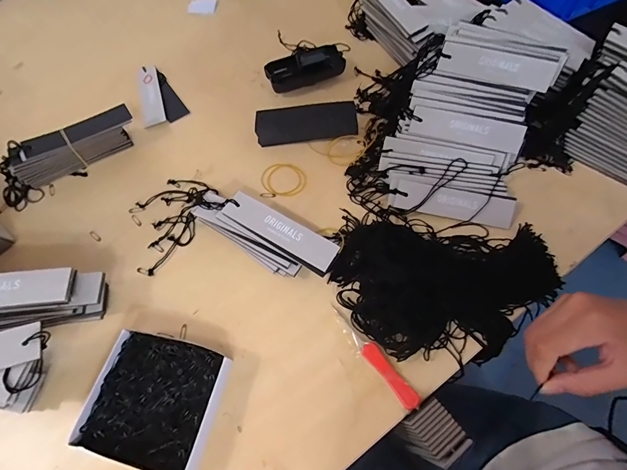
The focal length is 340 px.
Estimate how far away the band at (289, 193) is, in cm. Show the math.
Edge pixels: (260, 180), (306, 180)
True size ≈ 5.7 cm
Size in the image = 306 − 260 = 46 px
Depth = focal length × true size / size in the image = 340 × 5.7 / 46 = 42.1 cm
